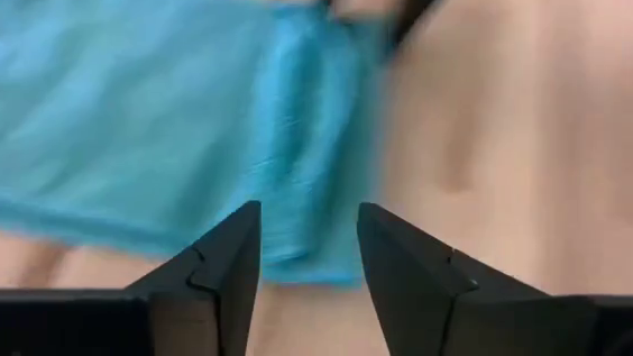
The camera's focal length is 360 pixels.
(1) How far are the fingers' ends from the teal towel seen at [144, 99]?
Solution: 4.5 inches
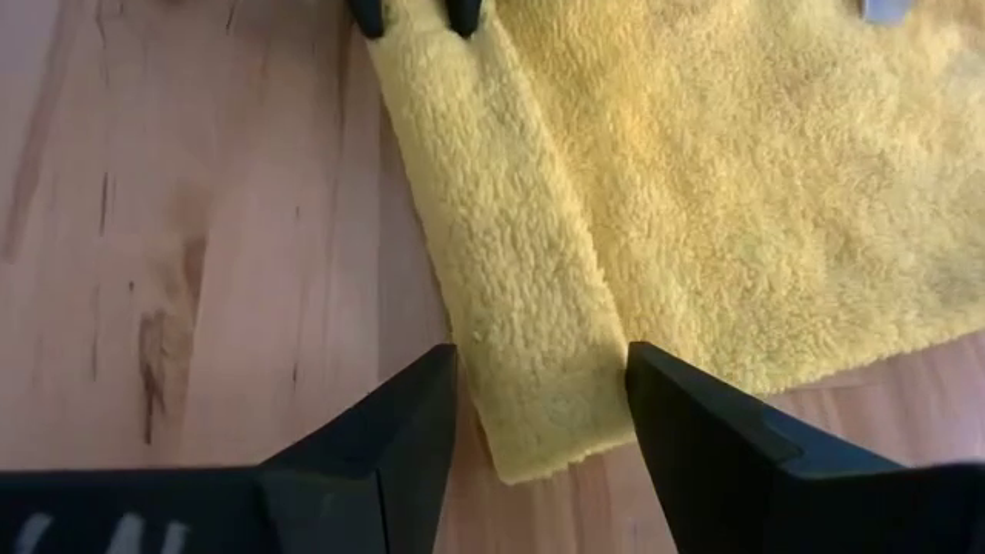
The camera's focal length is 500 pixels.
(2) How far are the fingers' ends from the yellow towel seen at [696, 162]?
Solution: 3.3 inches
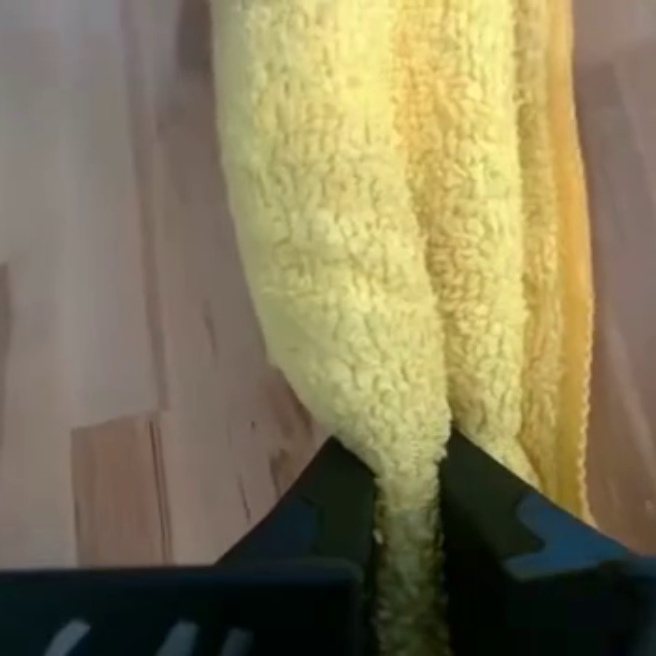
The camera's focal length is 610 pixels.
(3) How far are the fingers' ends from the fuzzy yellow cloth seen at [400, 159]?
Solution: 1.9 inches
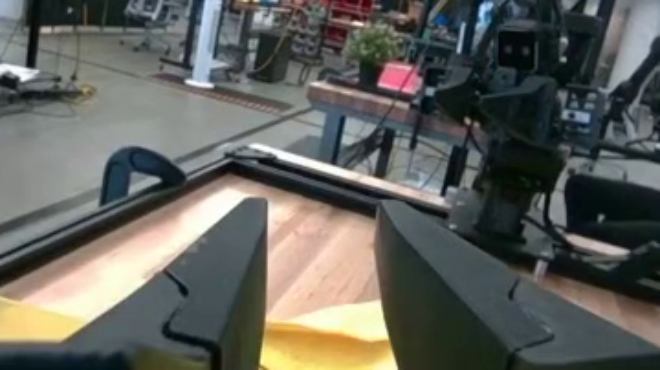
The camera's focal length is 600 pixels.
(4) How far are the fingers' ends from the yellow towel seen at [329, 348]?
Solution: 12.7 inches
